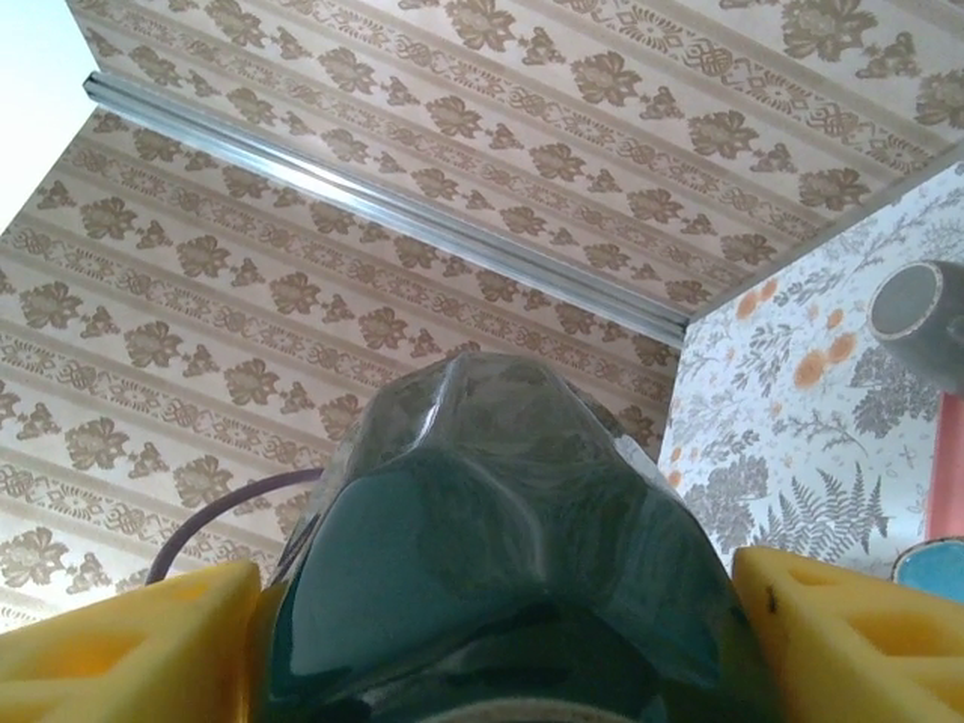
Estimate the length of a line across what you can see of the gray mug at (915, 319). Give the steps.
Actual span ≈ 6.8 cm
Edges: (915, 262), (915, 372)
Apparent span = 372 - 262 = 110 px
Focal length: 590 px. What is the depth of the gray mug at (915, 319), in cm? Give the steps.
Distance from the camera = focal length * actual span / apparent span = 590 * 6.8 / 110 = 36.5 cm
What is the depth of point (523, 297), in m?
0.92
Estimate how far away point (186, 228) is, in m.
0.83
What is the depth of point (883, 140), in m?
0.55
